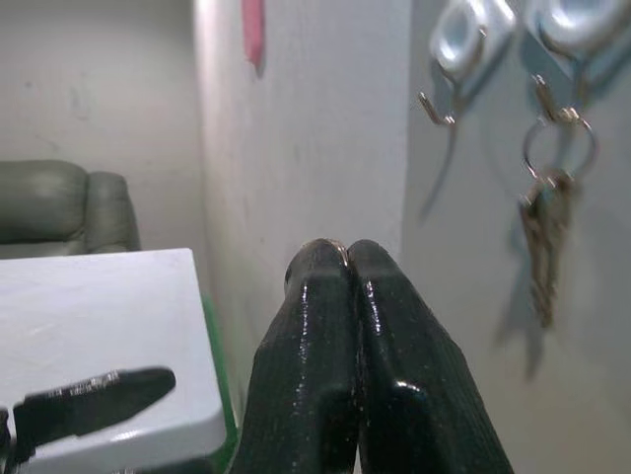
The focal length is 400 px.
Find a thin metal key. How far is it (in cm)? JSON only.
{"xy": [544, 209], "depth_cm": 13.6}
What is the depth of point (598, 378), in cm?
12.9
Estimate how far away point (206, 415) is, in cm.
40.8
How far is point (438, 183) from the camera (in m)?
0.21
